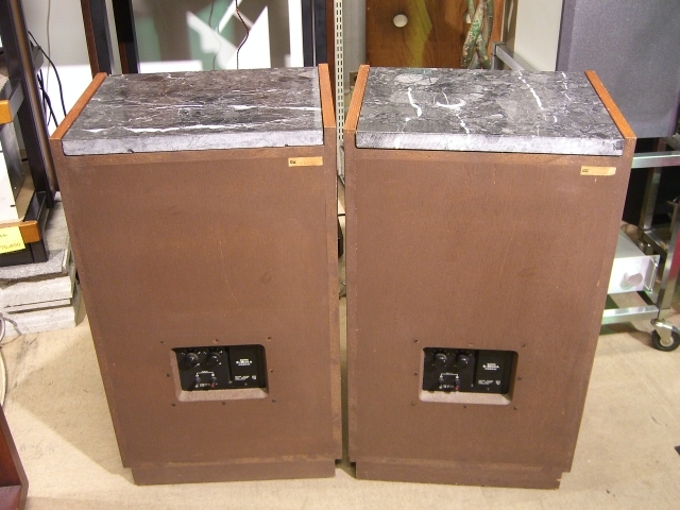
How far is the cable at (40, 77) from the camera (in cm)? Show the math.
Endpoints: (30, 31), (57, 125)
Actual size ≈ 31.8 cm
Size in pixels = √((57 - 30)² + (125 - 31)²) = 98 px
Focal length ≈ 750 px
Depth = focal length × actual size / size in pixels = 750 × 31.8 / 98 = 243.4 cm
